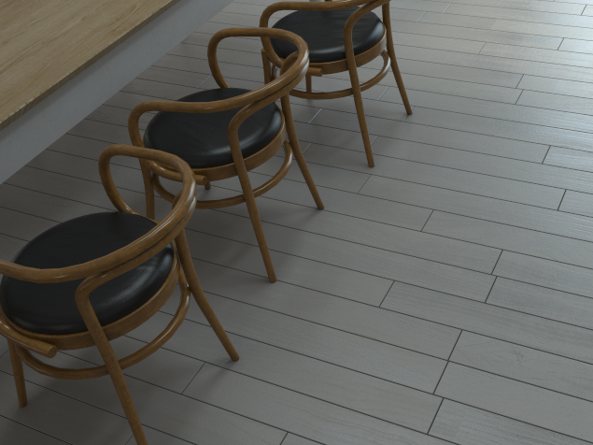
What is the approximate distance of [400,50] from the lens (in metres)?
3.99

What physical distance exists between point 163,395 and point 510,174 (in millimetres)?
1509

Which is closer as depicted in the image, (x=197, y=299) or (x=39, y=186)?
(x=197, y=299)

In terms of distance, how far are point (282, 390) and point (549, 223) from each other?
1.11m

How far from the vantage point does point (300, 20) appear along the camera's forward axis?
129 inches

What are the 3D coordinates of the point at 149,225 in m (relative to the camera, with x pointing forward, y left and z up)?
(2.35, 0.41, -0.01)

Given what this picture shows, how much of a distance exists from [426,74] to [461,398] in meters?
1.86

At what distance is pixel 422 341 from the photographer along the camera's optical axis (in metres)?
2.53

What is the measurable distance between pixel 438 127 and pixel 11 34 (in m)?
1.69

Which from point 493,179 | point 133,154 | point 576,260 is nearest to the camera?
point 133,154

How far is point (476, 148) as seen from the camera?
3269mm

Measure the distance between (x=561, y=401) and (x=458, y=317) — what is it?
1.37 ft

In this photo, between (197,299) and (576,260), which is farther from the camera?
(576,260)

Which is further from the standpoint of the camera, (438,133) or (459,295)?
(438,133)

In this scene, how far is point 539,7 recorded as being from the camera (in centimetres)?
417

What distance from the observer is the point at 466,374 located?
2406 mm

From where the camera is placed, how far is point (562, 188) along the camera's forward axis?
300cm

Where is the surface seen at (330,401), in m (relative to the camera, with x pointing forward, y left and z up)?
(2.40, -0.10, -0.51)

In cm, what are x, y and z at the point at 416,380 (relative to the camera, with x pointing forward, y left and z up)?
(242, -35, -45)

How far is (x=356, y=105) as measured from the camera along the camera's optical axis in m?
3.14

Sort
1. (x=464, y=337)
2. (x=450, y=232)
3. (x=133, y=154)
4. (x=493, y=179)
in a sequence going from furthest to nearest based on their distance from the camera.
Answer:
(x=493, y=179) > (x=450, y=232) > (x=464, y=337) > (x=133, y=154)

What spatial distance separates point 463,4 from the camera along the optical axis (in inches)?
170

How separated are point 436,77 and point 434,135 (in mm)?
483
